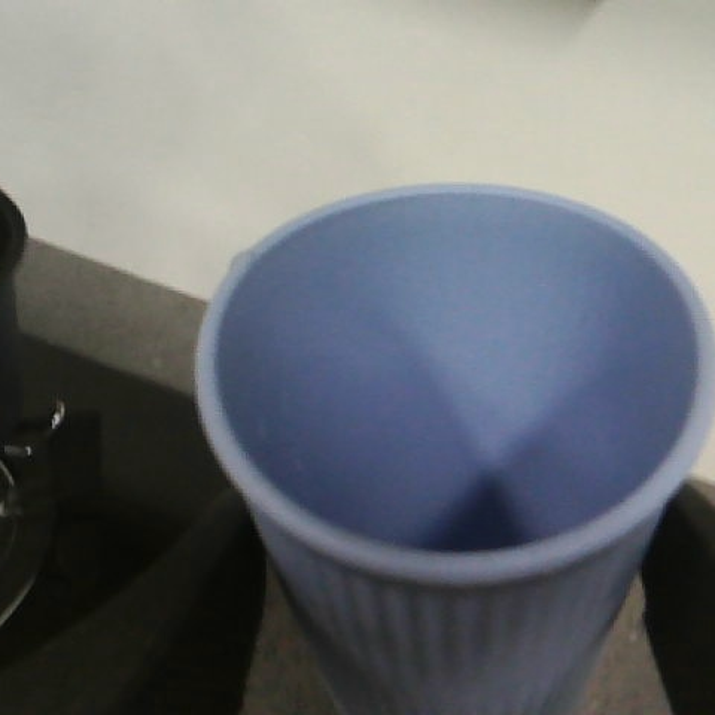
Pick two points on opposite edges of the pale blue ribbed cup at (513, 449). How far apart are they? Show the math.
Real span ≈ 6.3 cm
Endpoints: (213, 449), (699, 449)
Span in the image = 699 - 213 = 486 px
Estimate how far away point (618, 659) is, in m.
0.362
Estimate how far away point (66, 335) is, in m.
0.472
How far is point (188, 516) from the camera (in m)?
0.367
